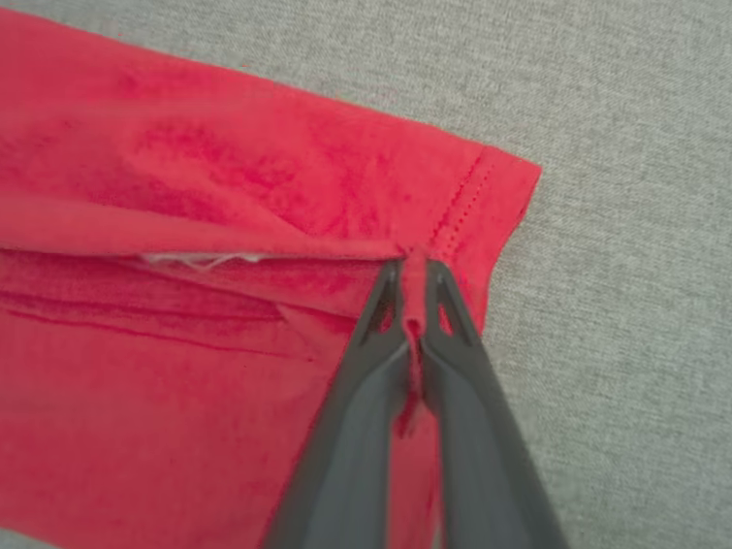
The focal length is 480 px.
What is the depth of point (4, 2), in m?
0.155
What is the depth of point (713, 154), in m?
0.146
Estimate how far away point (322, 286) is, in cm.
12.8
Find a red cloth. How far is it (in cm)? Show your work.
Pixel: (76, 388)
Edges: (30, 535), (159, 54)
Apparent size = sqrt((159 - 30)**2 + (535 - 54)**2) = 498 px
Actual size ~ 14.1 cm
Distance from the camera = focal length * actual size / apparent size = 480 * 14.1 / 498 = 13.6 cm
